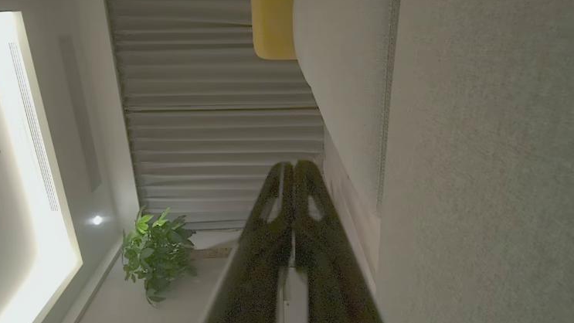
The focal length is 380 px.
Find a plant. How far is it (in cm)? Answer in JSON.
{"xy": [157, 246], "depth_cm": 342.5}
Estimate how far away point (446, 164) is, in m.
0.26
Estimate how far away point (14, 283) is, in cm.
289.8
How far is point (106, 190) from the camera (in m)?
4.12
